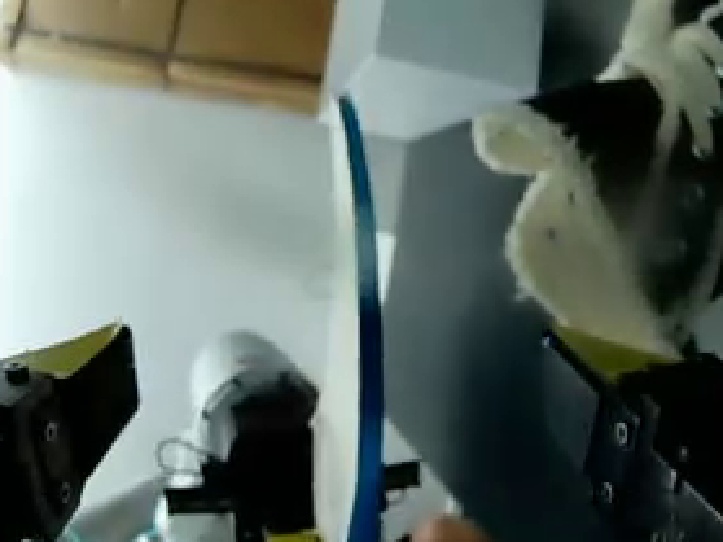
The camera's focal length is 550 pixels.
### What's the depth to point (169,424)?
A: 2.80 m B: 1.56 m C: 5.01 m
B

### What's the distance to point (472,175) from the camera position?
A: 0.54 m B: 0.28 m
A

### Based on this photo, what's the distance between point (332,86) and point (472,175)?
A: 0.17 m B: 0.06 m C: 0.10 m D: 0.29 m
D

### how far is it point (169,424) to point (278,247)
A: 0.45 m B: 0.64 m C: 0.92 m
B

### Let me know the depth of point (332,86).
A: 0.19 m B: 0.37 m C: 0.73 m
C

